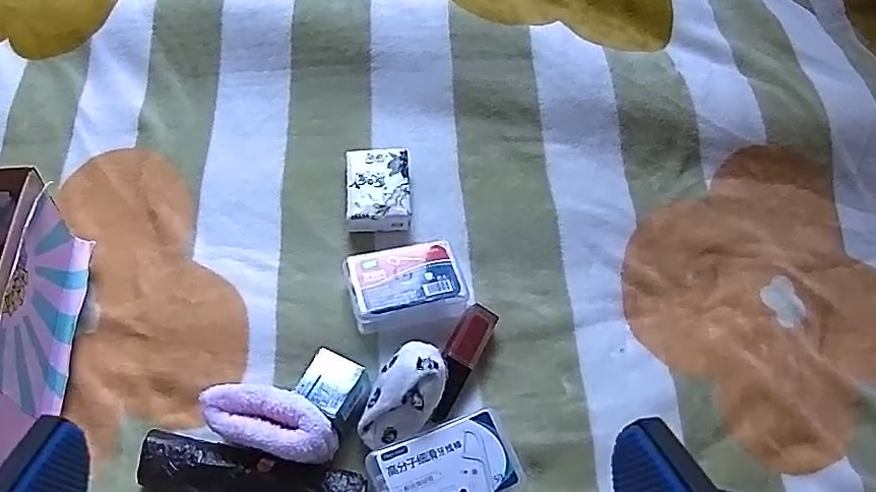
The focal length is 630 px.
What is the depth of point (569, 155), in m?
0.483
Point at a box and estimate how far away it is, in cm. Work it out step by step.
Location: (376, 175)
Edge pixels: (345, 190), (411, 190)
Span in the image = 411 - 345 = 66 px
True span ~ 4.9 cm
Depth = focal length * true span / span in the image = 630 * 4.9 / 66 = 46.8 cm
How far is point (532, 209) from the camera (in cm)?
46.7
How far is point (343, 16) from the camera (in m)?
0.532
